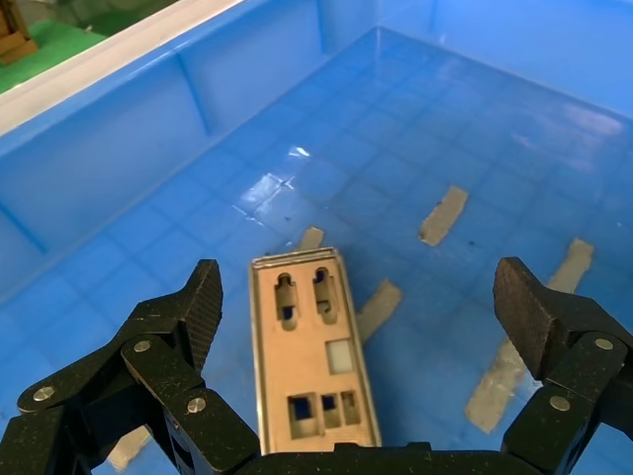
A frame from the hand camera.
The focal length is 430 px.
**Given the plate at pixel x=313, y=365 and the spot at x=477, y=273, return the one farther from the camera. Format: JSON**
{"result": "spot at x=477, y=273"}

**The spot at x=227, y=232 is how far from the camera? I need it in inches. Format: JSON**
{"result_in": 10.5}

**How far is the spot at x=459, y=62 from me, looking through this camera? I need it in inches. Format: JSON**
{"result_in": 13.8}

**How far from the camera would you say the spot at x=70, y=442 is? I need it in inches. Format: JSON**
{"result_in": 3.4}

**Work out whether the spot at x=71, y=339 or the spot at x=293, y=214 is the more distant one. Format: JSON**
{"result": "spot at x=293, y=214"}

